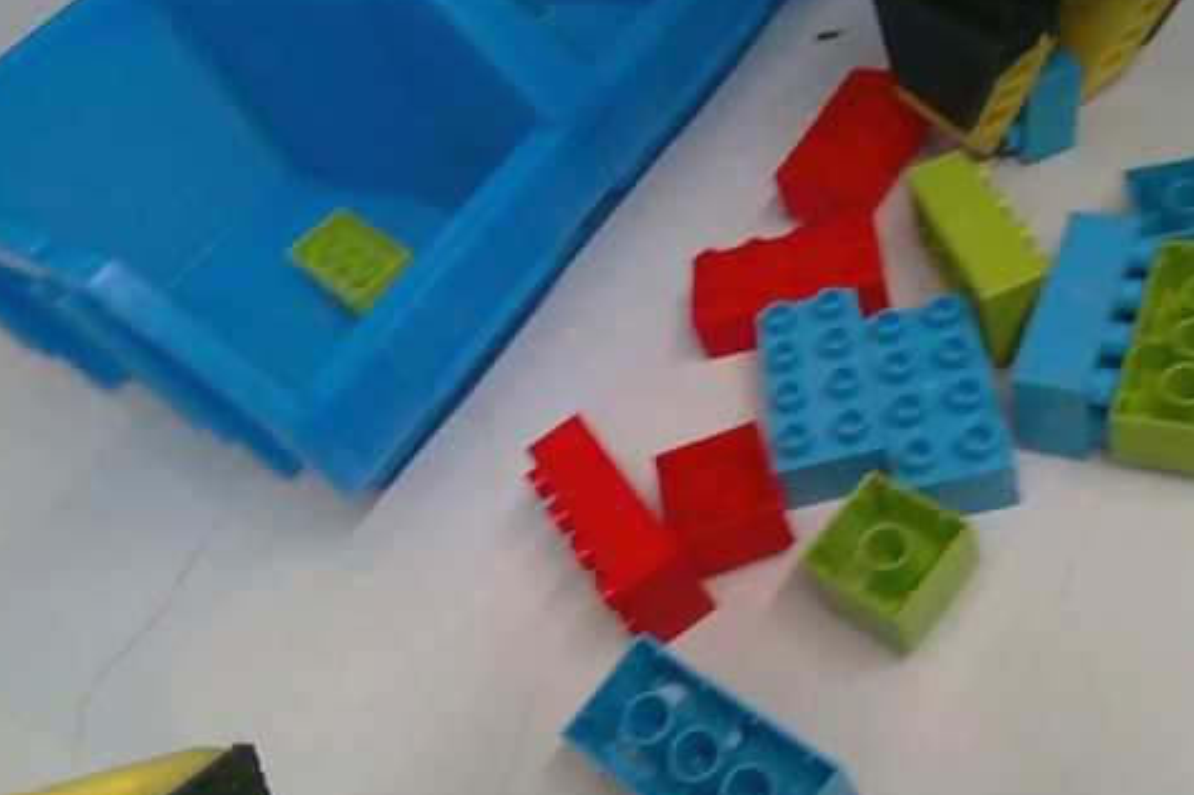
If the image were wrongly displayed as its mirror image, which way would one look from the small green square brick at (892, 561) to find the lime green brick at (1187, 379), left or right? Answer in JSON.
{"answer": "left"}
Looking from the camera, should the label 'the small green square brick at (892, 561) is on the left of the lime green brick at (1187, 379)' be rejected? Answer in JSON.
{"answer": "no"}
